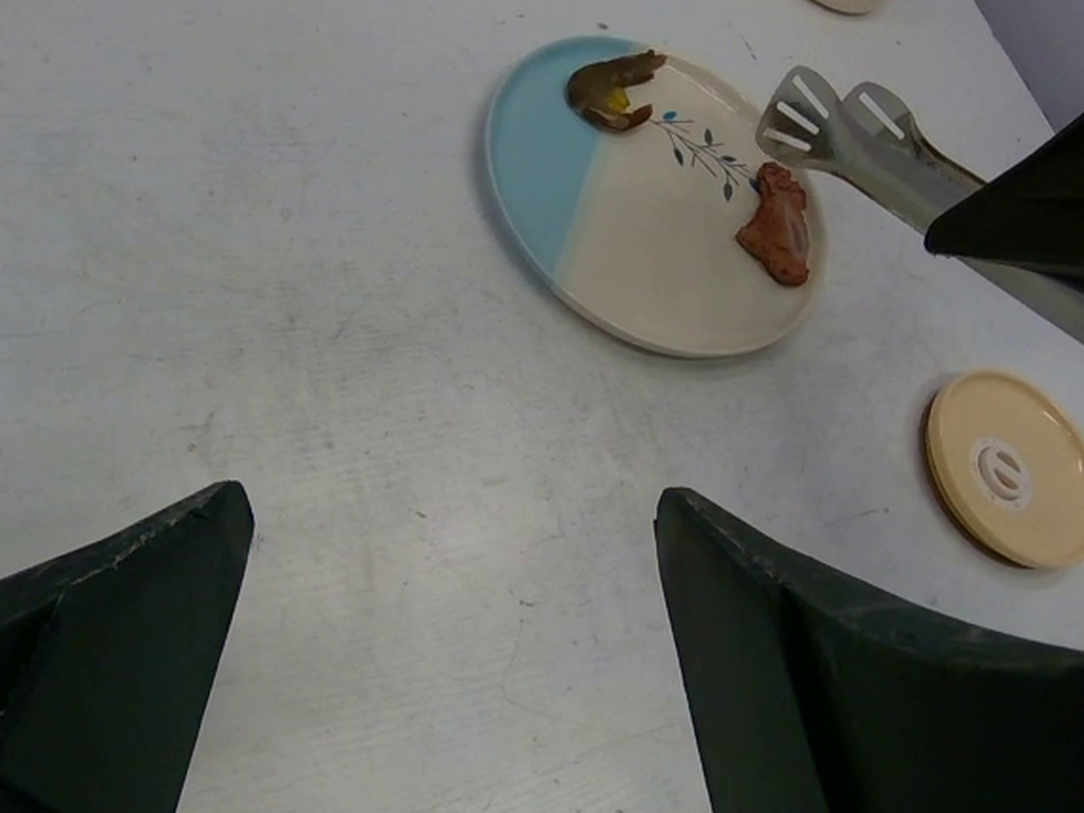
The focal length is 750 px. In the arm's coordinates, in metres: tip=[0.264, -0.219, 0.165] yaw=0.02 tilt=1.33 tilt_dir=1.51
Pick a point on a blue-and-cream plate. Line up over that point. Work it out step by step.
Blue-and-cream plate: pixel (627, 222)
Going straight down, the gripper lands at: (329, 623)
Gap right in the image: about 0.135 m
Gap up in the image: about 0.213 m
Image right, in the arm's axes = (cos(yaw), sin(yaw)) = (cos(0.02), sin(0.02)) = (1.000, 0.020)
Image up, in the arm's axes = (-sin(yaw), cos(yaw)) = (-0.020, 1.000)
Move = gap right * image right + gap up * image up = 0.135 * (1.000, 0.020) + 0.213 * (-0.020, 1.000) = (0.131, 0.216) m
Target = tip + move = (0.264, -0.219) + (0.131, 0.216) = (0.395, -0.003) m
Distance to move = sqrt(0.131^2 + 0.216^2) = 0.253 m
Lined up before the move (within 0.02 m)? 0.253 >= 0.02, so no
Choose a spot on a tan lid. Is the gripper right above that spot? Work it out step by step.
Tan lid: pixel (1009, 458)
Going straight down, the gripper lands at: (329, 623)
Gap right in the image: about 0.364 m
Gap up in the image: about 0.107 m
Image right, in the arm's axes = (cos(yaw), sin(yaw)) = (cos(0.02), sin(0.02)) = (1.000, 0.020)
Image up, in the arm's axes = (-sin(yaw), cos(yaw)) = (-0.020, 1.000)
Move = gap right * image right + gap up * image up = 0.364 * (1.000, 0.020) + 0.107 * (-0.020, 1.000) = (0.362, 0.114) m
Target = tip + move = (0.264, -0.219) + (0.362, 0.114) = (0.626, -0.105) m
Distance to move = sqrt(0.362^2 + 0.114^2) = 0.380 m
Lined up (within 0.02 m)? 0.380 >= 0.02, so no
